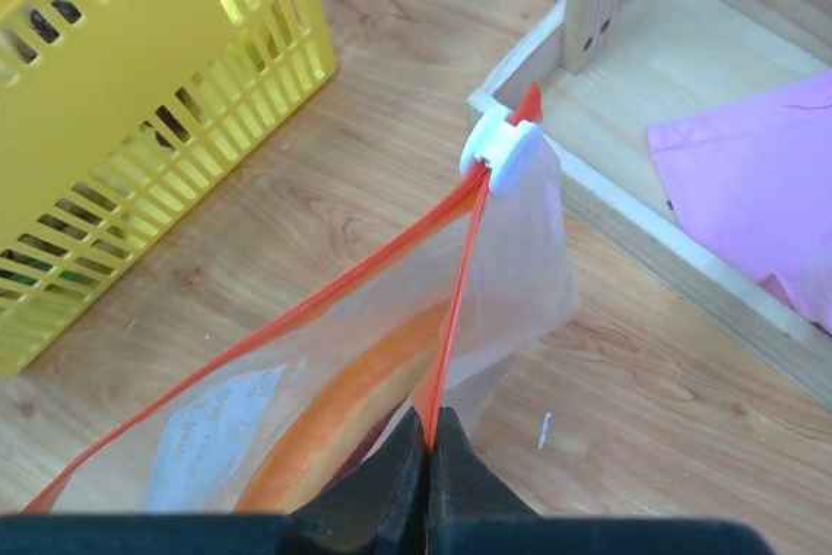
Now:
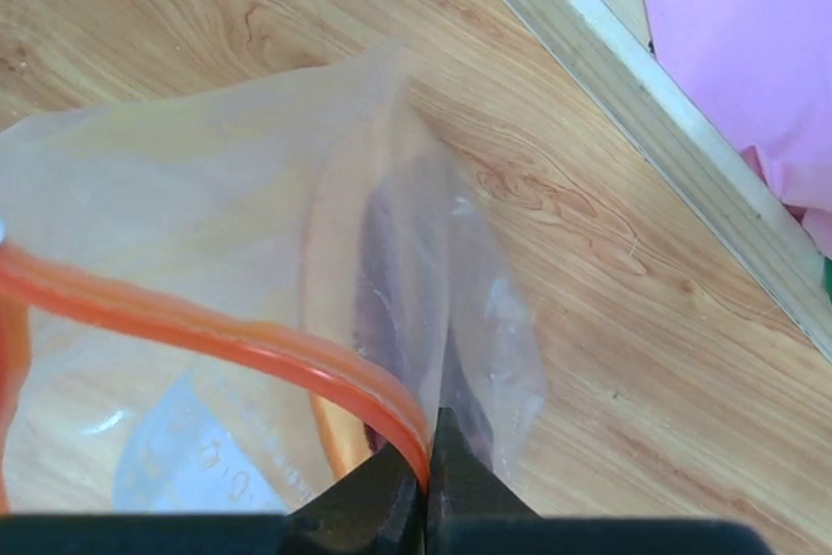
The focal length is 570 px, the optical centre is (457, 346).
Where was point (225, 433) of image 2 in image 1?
out of view
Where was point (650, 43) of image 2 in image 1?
[668, 202]
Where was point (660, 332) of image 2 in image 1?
[717, 455]
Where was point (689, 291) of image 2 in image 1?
[743, 413]
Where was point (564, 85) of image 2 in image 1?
[595, 244]
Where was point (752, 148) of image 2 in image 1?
[772, 276]
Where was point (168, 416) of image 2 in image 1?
hidden
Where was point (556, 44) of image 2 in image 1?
[583, 214]
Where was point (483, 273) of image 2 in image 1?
[535, 408]
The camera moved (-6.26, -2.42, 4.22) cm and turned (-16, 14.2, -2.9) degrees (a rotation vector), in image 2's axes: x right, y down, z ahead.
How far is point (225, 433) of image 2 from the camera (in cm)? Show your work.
In image 1: out of view, so can't triangulate
Estimated depth ≈ 35.2 cm
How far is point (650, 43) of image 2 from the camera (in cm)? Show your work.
In image 1: (668, 202)
Lens distortion: small
Without the rotation = (668, 202) rotated by (16, -14.2, 2.9) degrees = (543, 38)
Parallax in x = 543 - 650 = -107 px
Pixels from centre = 543 - 457 = 86 px
Depth = (focal length * move right - pixels from centre * move ahead) / parallax = (570 * (-6.26) - 86 * 4.22) / (-107) = (-3568.2 - 362.92) / (-107) = -3931.12 / (-107) = 36.7 cm
